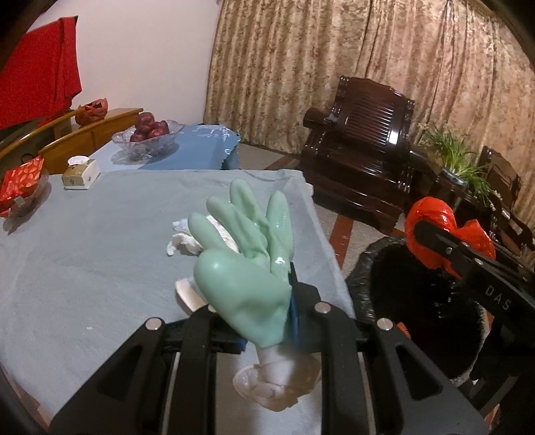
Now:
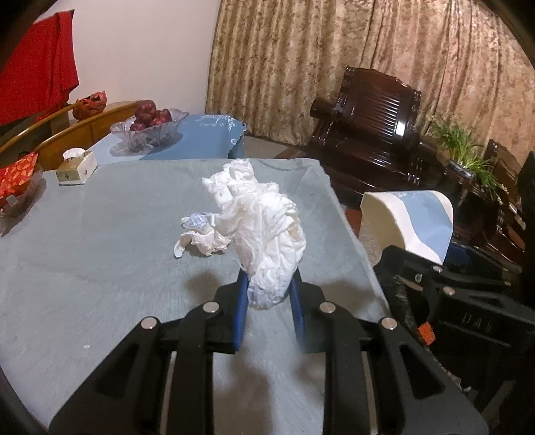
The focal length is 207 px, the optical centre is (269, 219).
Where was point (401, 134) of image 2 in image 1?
[394, 142]
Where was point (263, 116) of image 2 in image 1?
[260, 125]
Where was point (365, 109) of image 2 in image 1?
[359, 118]
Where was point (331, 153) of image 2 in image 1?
[324, 162]
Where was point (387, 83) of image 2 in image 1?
[381, 92]
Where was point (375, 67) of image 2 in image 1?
[369, 76]
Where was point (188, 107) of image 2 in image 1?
[187, 116]
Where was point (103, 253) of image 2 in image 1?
[107, 251]
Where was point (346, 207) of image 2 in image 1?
[338, 215]
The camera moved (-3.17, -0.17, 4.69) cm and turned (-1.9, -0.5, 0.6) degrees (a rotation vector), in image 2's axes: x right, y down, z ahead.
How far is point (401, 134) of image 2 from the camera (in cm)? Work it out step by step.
Match in image 1: (394, 142)
Lens distortion: too large to triangulate
Depth by eye ~ 136.5 cm
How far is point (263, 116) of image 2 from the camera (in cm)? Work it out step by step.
Match in image 1: (260, 125)
Lens distortion: too large to triangulate
Depth by eye ~ 209.3 cm
